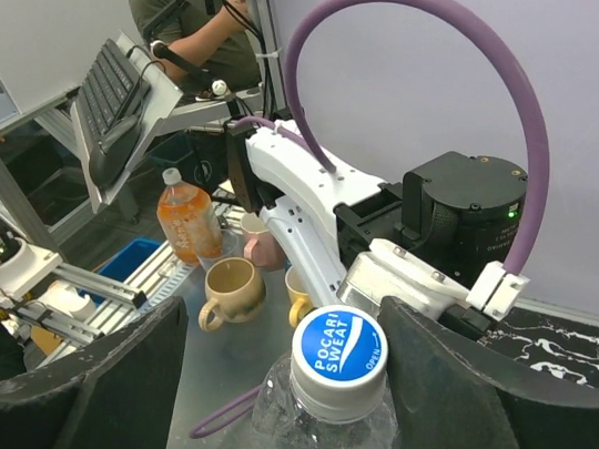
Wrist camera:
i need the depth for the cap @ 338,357 12.8 cm.
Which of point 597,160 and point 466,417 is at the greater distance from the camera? That would be point 597,160.
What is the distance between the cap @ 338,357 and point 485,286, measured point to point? The distance is about 7.6 cm.
